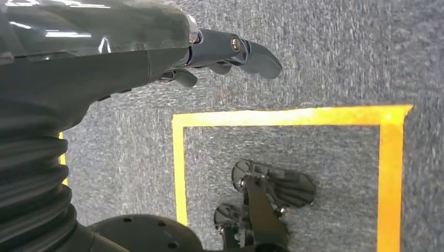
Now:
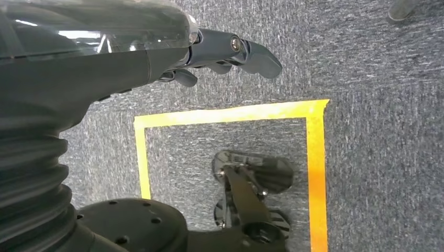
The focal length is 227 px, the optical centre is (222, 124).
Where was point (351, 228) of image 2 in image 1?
out of view
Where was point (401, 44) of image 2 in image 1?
out of view
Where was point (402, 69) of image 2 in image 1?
out of view
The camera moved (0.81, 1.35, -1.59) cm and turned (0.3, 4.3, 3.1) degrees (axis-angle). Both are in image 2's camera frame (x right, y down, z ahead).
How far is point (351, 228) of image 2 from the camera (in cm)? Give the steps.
Match in image 1: out of view, so can't triangulate
Estimated depth: about 27.1 cm
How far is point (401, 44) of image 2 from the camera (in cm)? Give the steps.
Match in image 1: out of view, so can't triangulate
Estimated depth: about 23.5 cm
